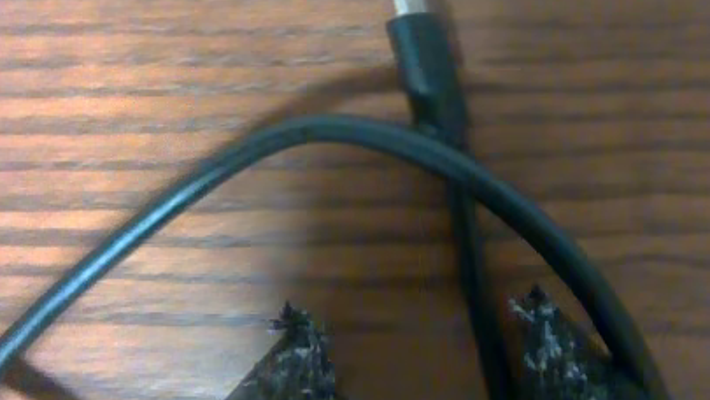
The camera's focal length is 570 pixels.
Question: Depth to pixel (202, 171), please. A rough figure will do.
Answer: 106 millimeters

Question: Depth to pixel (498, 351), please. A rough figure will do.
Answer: 99 millimeters

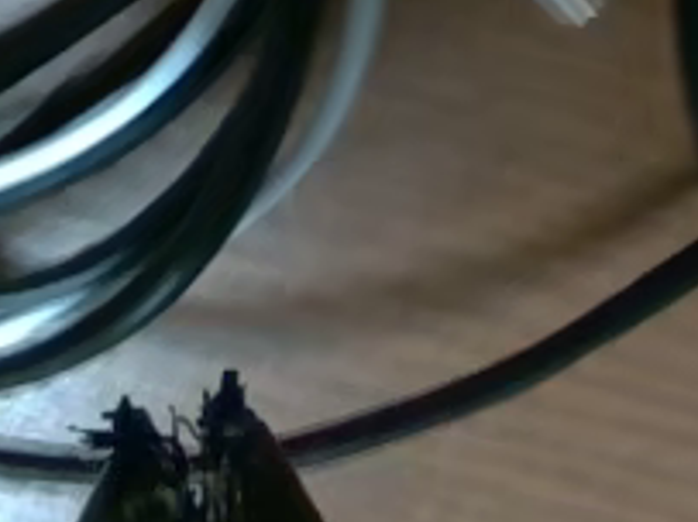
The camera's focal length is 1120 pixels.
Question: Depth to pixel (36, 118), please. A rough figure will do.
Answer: 130 millimeters

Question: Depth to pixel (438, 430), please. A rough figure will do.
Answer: 160 millimeters

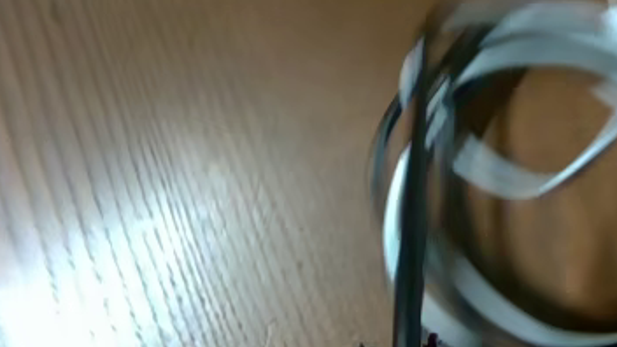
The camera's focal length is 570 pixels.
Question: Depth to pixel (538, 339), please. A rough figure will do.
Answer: 191 millimeters

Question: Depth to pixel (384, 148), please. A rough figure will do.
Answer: 207 millimeters

